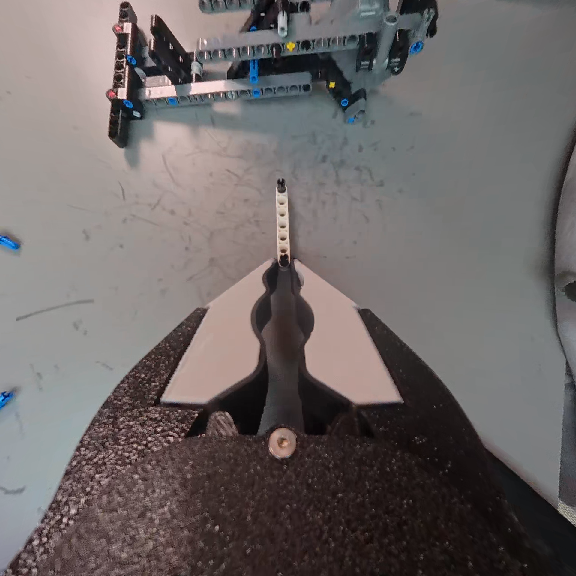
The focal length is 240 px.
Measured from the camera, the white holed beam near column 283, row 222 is 153 millimeters away.
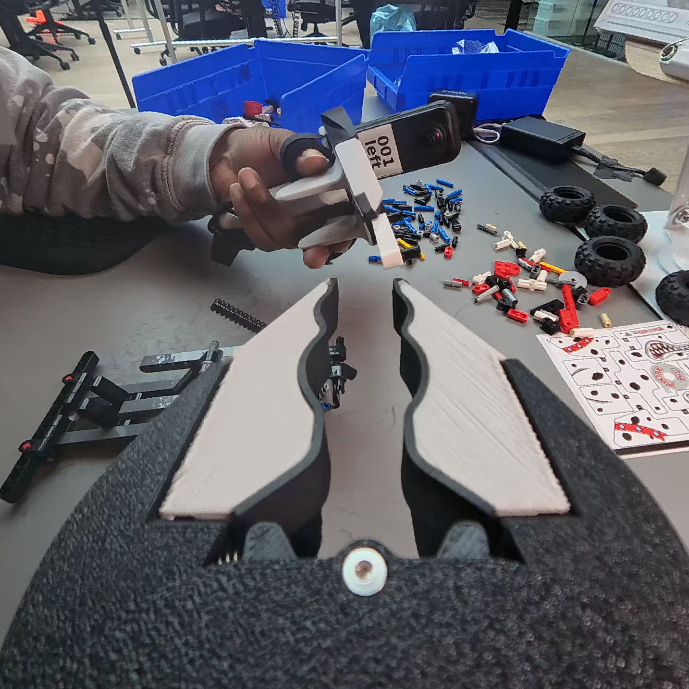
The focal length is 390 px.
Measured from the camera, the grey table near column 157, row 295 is 352 millimeters away.
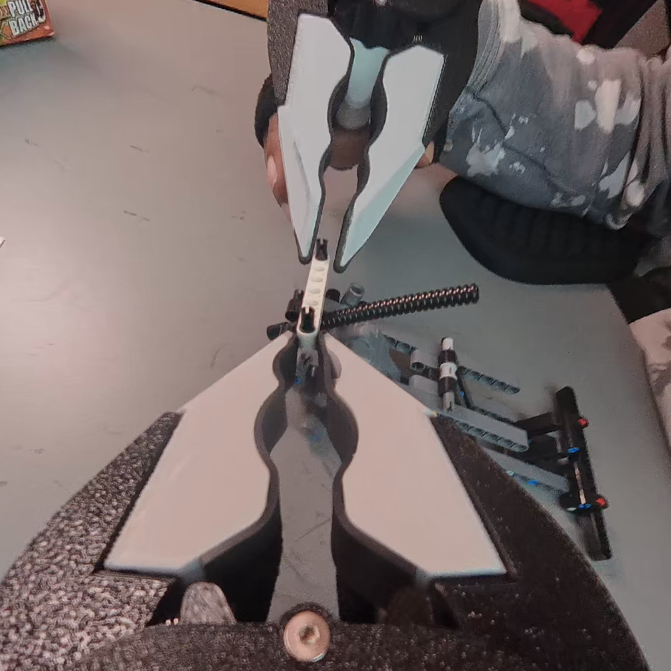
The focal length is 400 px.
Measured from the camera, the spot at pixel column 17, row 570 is 57 millimeters away.
